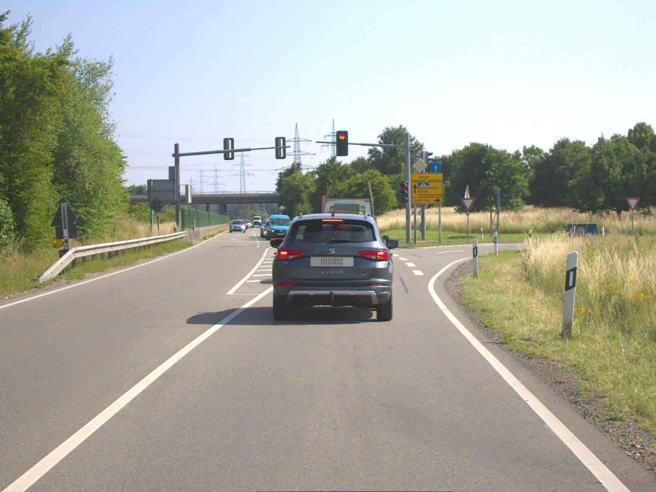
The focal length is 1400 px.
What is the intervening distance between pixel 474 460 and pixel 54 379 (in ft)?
18.3

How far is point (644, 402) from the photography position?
37.1 ft

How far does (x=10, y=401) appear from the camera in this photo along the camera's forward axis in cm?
1165

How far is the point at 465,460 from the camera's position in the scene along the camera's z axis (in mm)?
8904

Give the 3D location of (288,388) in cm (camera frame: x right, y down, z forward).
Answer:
(-34, 124, 1234)

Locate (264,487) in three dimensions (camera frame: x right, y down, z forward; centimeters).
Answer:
(-36, 135, 794)

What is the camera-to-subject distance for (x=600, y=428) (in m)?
10.2

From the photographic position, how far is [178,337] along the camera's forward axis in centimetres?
1780

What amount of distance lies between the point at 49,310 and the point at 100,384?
1038 cm

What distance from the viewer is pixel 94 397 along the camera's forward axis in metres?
11.8

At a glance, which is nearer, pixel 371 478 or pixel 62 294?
pixel 371 478

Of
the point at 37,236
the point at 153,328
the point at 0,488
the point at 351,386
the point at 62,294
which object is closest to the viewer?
the point at 0,488

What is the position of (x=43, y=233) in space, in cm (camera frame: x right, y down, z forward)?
(-907, -39, 4492)

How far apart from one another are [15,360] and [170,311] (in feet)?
26.4

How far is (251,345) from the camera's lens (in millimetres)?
16544

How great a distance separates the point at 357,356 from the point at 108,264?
2658 cm

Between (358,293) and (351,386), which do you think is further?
(358,293)

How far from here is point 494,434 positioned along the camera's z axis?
9849 mm

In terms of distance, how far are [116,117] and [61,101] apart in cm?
1109

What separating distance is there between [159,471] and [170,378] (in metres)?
4.98

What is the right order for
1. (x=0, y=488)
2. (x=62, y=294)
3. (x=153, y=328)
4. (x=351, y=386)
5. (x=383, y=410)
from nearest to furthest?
(x=0, y=488), (x=383, y=410), (x=351, y=386), (x=153, y=328), (x=62, y=294)

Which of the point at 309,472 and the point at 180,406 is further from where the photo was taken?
the point at 180,406

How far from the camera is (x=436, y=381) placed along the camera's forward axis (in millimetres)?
13212
